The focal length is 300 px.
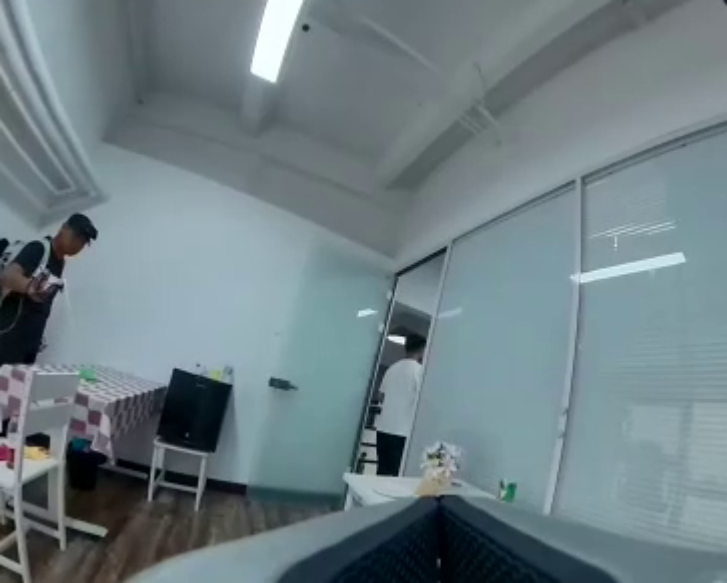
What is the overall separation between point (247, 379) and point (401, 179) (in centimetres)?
266.5

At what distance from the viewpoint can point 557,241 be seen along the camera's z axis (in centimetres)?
134.7

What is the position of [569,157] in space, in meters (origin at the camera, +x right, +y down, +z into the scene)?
(1.131, -0.839, 1.466)

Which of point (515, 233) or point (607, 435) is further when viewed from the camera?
point (515, 233)

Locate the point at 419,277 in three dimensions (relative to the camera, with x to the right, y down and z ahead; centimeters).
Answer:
(61.5, -16.6, 336.8)

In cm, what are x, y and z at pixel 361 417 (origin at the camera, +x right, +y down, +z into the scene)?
(-5.2, 117.5, 270.9)

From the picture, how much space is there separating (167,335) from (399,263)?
2179 millimetres

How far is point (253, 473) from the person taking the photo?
7.478 feet

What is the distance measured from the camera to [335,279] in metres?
2.929

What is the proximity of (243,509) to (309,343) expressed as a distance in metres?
1.468

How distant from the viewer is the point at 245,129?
2991mm

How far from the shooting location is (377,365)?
9.466ft

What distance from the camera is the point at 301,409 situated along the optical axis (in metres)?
2.549

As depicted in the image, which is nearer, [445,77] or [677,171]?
[677,171]

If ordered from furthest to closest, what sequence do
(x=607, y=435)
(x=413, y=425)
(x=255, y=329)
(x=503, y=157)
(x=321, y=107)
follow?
(x=321, y=107) > (x=255, y=329) > (x=503, y=157) > (x=413, y=425) > (x=607, y=435)

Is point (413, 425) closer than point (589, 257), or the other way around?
point (589, 257)

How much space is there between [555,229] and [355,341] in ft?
6.550

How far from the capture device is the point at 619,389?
780 mm

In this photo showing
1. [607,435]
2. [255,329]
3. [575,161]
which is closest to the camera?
[607,435]

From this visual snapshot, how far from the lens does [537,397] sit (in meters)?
1.099

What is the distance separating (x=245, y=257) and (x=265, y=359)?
0.888 meters

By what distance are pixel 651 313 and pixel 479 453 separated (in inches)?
39.90

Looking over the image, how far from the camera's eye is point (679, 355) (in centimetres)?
62.9
